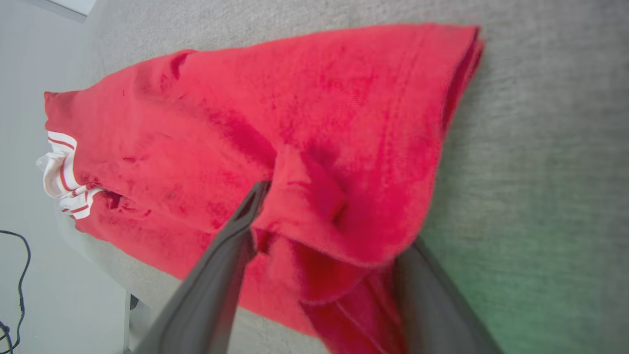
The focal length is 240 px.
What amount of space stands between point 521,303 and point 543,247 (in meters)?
0.018

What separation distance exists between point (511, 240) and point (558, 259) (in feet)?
0.037

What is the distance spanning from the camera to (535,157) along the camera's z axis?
62mm

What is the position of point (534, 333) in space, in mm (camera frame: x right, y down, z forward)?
(64, 46, 64)

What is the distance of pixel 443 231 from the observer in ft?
0.252

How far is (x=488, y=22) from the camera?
68mm

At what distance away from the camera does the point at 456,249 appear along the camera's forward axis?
75 mm

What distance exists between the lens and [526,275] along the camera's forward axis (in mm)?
65

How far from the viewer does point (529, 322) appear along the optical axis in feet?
0.212

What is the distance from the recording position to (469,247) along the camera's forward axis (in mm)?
73

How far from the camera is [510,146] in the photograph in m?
0.066

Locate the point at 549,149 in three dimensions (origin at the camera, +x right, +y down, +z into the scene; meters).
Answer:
(0.062, -0.006, 0.060)

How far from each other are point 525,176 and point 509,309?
0.039 metres

